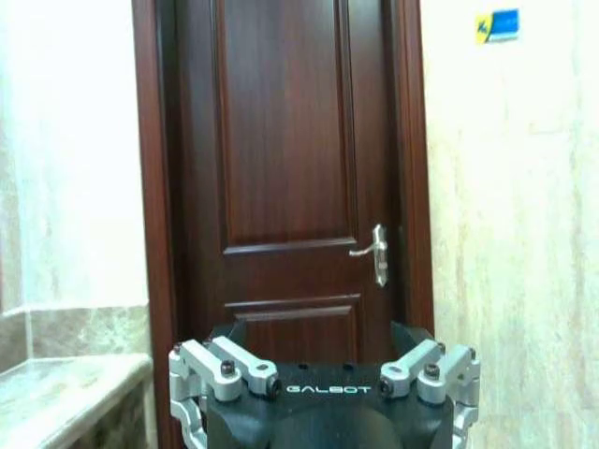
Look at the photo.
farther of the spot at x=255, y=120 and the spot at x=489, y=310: the spot at x=255, y=120
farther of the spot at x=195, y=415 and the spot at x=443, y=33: the spot at x=443, y=33
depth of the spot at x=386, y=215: 96.8 cm
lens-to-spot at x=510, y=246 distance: 85.3 cm
